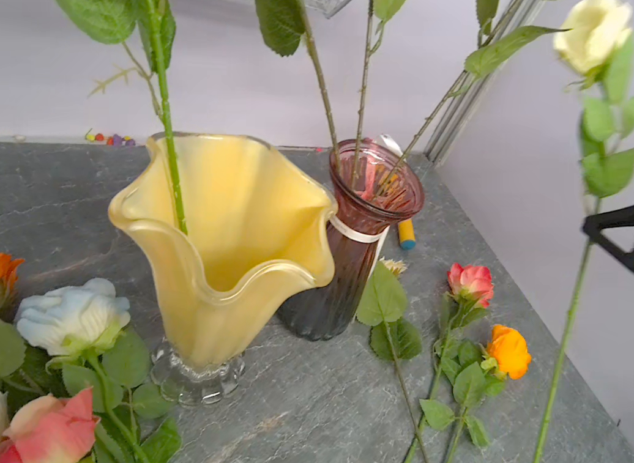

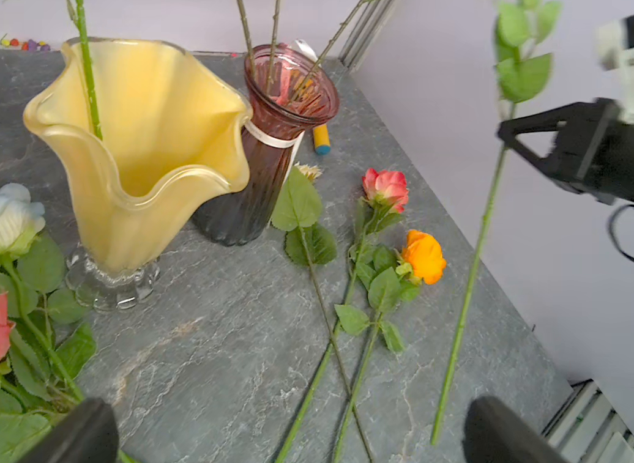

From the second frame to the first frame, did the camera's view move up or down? up
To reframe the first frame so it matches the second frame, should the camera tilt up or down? down
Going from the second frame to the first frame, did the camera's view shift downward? no
